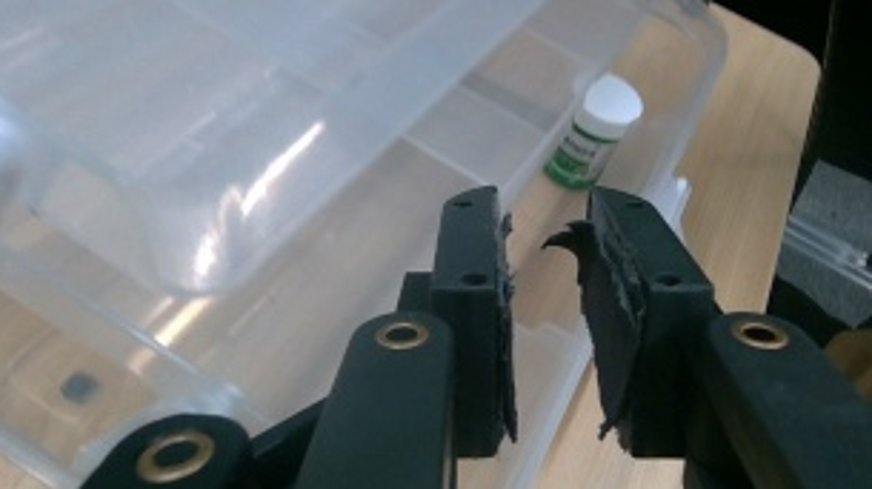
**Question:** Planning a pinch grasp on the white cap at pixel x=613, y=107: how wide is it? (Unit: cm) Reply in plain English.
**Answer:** In reality, the white cap at pixel x=613, y=107 is 2.9 cm wide.

